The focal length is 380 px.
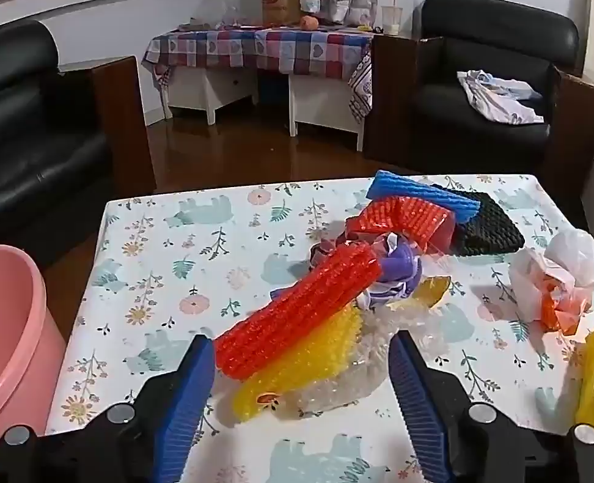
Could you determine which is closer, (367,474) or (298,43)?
(367,474)

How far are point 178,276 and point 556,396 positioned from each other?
0.997ft

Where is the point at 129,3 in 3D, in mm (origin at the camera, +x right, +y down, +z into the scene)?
(-896, -1270, 1572)

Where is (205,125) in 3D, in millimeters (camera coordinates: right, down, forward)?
(-518, -655, 2009)

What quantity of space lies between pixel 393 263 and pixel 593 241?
7.75 inches

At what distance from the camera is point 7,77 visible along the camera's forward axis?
1.039m

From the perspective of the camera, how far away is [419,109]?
130.8cm

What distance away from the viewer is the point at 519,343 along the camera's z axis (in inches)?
9.30

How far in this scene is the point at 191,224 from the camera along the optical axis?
353 millimetres

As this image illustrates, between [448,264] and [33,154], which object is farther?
[33,154]

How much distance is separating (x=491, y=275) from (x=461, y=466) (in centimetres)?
27.5

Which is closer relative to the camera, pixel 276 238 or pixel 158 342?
pixel 158 342

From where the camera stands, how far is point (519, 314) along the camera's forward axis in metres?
0.260

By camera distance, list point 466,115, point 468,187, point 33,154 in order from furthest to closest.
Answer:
point 466,115, point 33,154, point 468,187

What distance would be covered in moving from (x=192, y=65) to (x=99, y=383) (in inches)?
75.81

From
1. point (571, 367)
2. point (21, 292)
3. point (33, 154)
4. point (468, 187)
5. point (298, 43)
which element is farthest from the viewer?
point (298, 43)

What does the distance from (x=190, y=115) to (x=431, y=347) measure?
221.5 cm

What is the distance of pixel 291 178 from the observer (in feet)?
4.795

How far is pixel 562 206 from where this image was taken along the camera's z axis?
1.172m

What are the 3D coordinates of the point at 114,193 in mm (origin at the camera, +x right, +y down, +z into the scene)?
(-623, -164, 1176)

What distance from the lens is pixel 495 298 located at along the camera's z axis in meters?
0.276

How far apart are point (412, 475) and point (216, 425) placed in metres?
0.115

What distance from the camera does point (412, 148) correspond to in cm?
143.6
